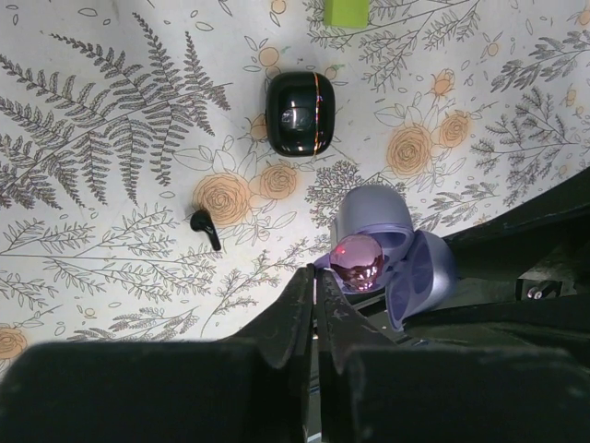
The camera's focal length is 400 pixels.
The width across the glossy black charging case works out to 4.3 cm.
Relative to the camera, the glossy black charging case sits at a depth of 24.2 cm.
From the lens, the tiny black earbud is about 26.1 cm away.
